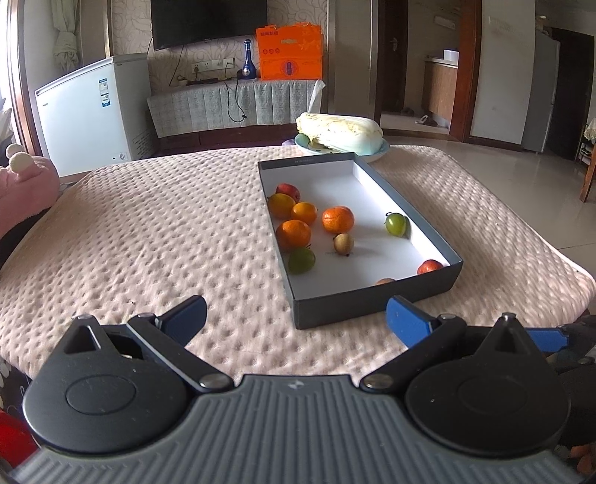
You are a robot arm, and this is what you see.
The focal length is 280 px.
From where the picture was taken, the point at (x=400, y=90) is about 308.2 cm away.
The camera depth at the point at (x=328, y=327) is 24.5 cm.
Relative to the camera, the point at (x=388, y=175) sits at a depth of 50.6 cm.
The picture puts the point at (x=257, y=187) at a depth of 47.4 cm.
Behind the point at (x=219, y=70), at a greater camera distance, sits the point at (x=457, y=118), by 40.7 cm.
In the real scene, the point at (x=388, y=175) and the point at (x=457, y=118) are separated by 253.6 cm, point to point.
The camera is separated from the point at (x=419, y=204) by 41.9 cm.
